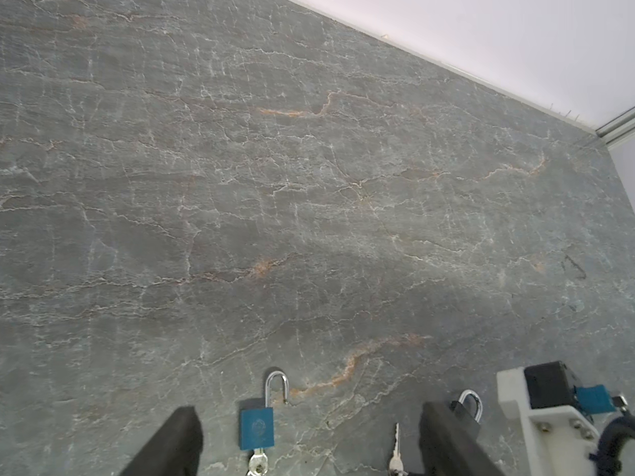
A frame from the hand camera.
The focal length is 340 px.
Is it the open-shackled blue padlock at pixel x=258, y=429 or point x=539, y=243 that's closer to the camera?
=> The open-shackled blue padlock at pixel x=258, y=429.
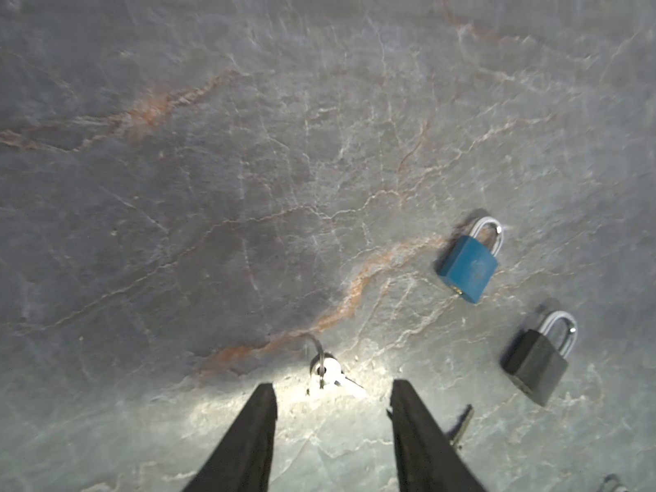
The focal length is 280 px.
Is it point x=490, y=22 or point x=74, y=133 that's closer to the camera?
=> Point x=74, y=133.
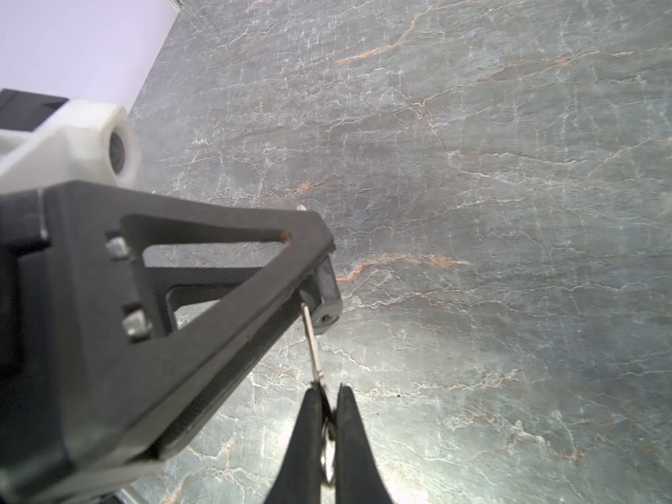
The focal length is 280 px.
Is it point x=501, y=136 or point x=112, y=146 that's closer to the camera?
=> Point x=112, y=146.
